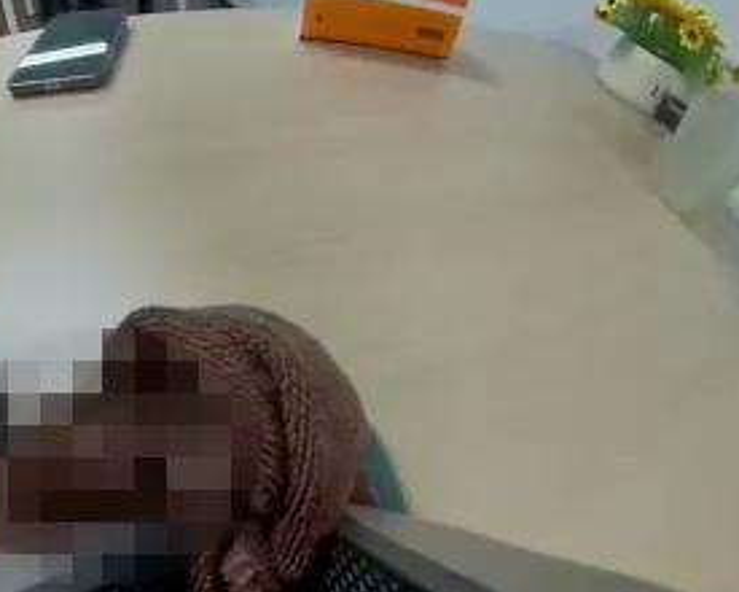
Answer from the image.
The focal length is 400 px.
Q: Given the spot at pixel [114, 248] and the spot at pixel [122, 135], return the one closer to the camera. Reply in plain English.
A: That would be the spot at pixel [114, 248].
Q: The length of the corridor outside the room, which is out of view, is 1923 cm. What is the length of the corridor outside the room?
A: The corridor outside the room is stated to be 1923 cm long.
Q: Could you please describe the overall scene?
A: The photograph looks across a light wood-toned table whose middle is largely clear. A dark phone, an orange box and a pot of yellow flowers are positioned toward the far side. A brown, ribbed textile item is in the foreground, next to a region that has been obscured by pixelation.
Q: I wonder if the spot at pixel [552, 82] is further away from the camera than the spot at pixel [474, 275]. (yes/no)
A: Yes
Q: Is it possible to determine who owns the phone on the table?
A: No, the photograph does not show who owns the phone.
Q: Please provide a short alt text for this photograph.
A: A pale tabletop is seen from above, with several objects around its edges and a partly pixelated area in one corner.
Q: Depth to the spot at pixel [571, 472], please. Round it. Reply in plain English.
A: Approximately 16 centimetres.
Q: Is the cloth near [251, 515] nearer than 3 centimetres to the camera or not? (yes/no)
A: No
